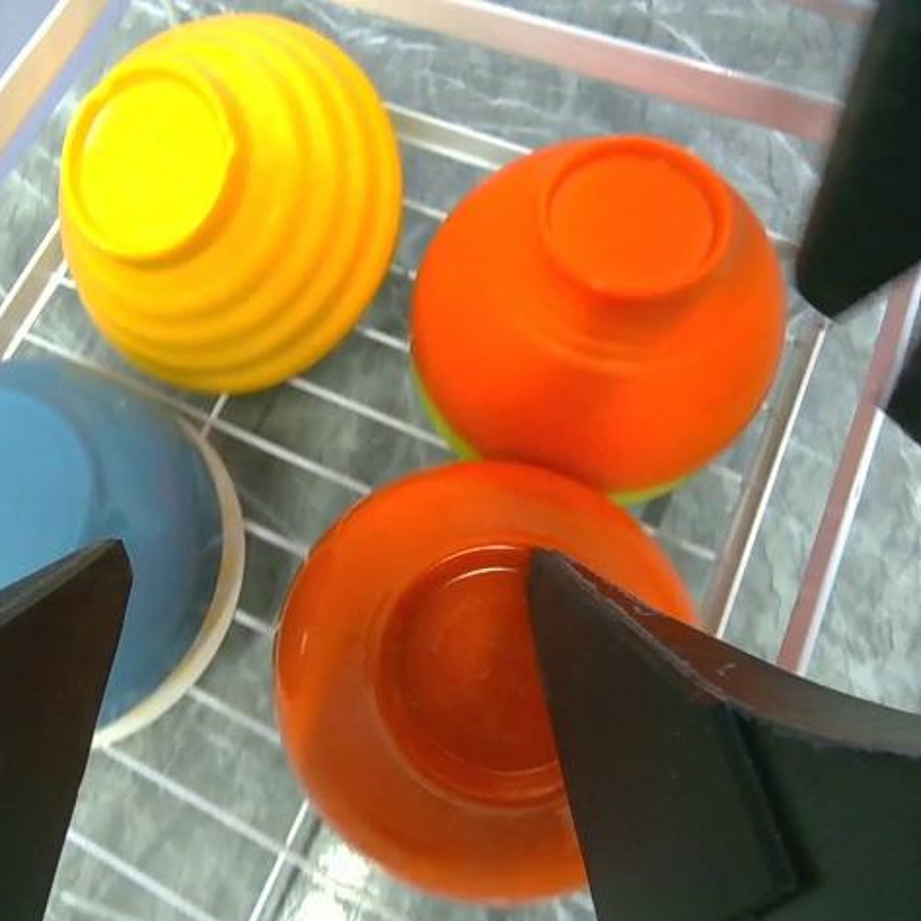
**Question:** Are my finger tips less than 9 cm off from the orange bowl at 411,711? Answer yes or no.
**Answer:** yes

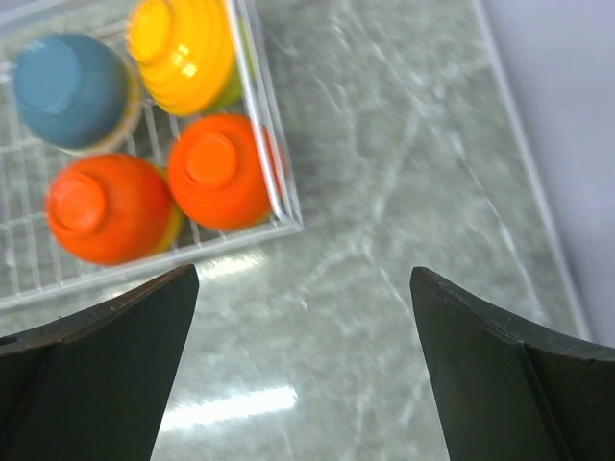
**Question:** Are my finger tips less than 10 cm off from the orange bowl at 111,210? Answer yes or no.
**Answer:** no

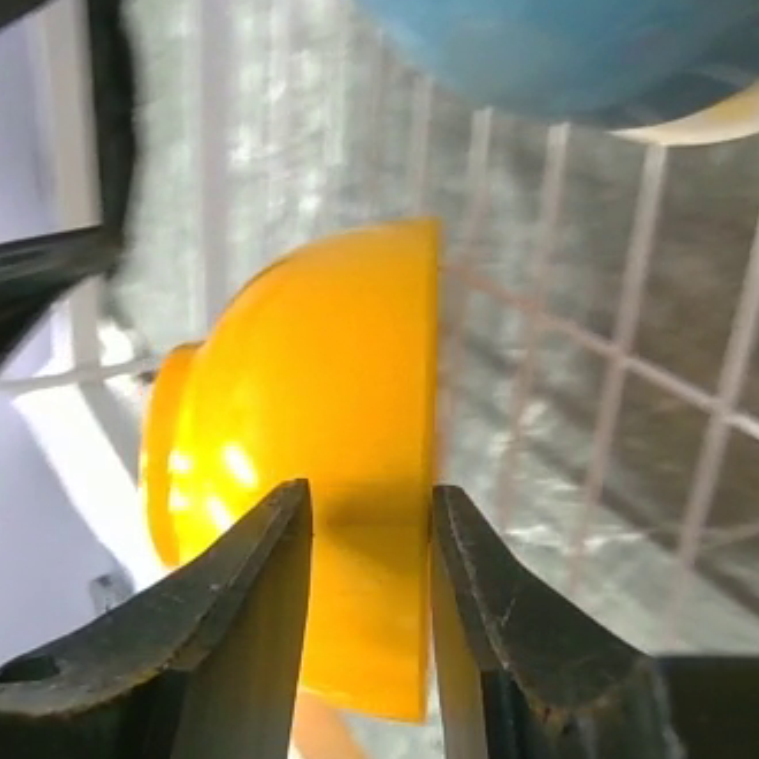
**Question:** Are my finger tips less than 1.3 cm off from the bowl at 313,378? Answer yes or no.
**Answer:** no

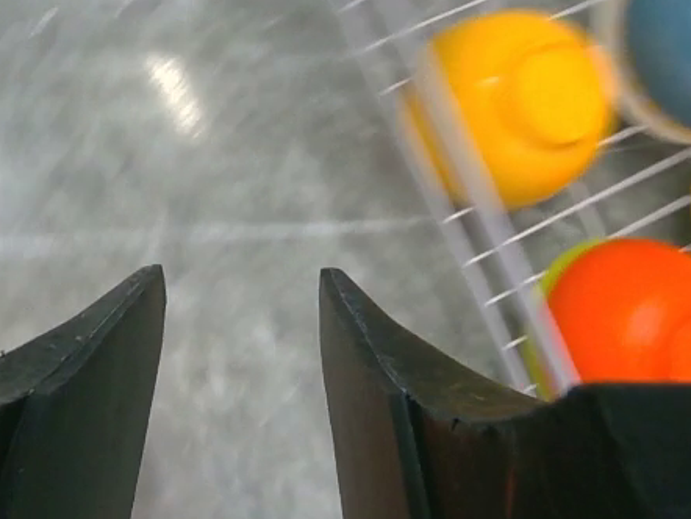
**Question:** Are my finger tips less than 12 cm off from the orange bowl at 643,310? Answer yes or no.
**Answer:** no

